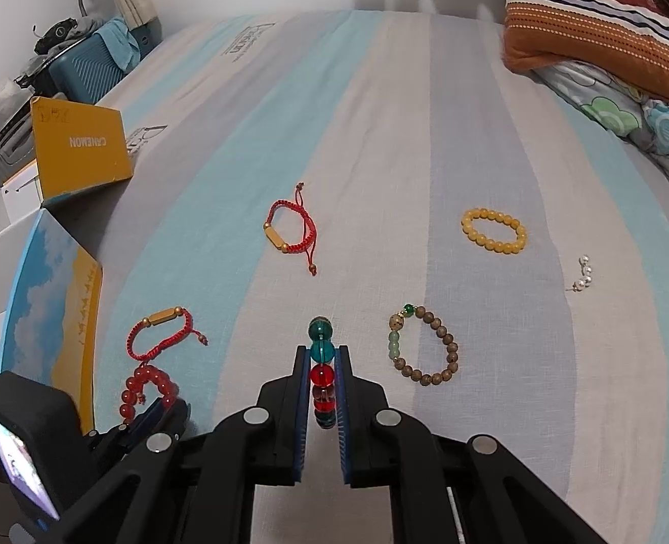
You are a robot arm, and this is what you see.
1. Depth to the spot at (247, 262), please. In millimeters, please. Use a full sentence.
The distance between the camera and the spot at (247, 262) comes out to 287 millimeters.
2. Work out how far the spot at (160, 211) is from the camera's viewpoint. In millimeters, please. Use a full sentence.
The picture puts the spot at (160, 211) at a depth of 345 millimeters.
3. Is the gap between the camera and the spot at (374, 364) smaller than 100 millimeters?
No
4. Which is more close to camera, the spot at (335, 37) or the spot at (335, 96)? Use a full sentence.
Of the spot at (335, 37) and the spot at (335, 96), the lower depth value goes to the spot at (335, 96).
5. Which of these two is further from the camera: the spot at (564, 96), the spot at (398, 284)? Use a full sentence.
Comparing the spot at (398, 284) and the spot at (564, 96), the more distant object is the spot at (564, 96).
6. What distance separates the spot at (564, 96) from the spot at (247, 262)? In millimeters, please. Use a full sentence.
Going straight from the spot at (564, 96) to the spot at (247, 262) covers 753 millimeters.
